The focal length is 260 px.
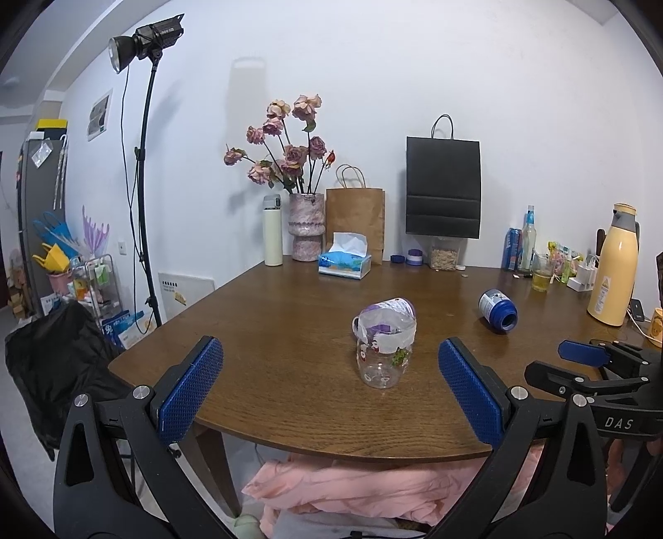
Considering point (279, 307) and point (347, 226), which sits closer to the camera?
point (279, 307)

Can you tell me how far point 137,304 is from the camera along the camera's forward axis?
4.261 feet

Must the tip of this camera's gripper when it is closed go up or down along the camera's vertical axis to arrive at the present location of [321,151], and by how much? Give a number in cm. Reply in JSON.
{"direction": "up", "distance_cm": 37.4}

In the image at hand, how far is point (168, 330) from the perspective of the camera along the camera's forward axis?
1.301ft

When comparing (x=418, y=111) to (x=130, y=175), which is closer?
(x=418, y=111)

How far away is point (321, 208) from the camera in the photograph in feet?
2.842

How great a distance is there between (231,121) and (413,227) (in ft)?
2.832

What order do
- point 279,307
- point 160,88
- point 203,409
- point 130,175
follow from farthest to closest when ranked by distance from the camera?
point 130,175 > point 160,88 > point 279,307 > point 203,409

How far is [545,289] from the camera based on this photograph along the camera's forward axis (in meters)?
0.588

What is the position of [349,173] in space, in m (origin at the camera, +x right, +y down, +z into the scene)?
(0.073, -0.327, 0.891)

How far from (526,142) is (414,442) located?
3.558ft

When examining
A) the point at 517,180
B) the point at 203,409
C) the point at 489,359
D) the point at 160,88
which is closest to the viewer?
the point at 203,409

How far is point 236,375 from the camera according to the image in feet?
1.005

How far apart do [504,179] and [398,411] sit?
927 millimetres

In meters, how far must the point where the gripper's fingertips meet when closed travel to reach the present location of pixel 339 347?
0.277

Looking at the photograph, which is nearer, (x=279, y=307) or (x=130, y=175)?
(x=279, y=307)

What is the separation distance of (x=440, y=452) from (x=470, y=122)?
1001 mm

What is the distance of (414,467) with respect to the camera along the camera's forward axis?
215 mm

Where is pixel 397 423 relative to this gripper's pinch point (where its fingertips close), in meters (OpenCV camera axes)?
(0.074, 0.141, 0.104)

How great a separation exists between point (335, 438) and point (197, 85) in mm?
1404

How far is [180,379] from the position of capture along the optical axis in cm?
7.2

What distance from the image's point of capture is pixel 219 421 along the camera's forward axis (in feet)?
0.734

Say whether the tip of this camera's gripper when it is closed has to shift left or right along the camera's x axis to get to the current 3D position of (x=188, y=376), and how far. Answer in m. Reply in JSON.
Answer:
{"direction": "left", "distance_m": 0.050}

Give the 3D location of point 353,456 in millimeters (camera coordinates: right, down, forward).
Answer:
(23, 187, 195)

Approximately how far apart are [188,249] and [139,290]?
57.4 cm

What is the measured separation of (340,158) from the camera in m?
0.882

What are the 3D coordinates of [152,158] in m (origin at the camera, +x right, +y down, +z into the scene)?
(-0.948, -0.563, 1.035)
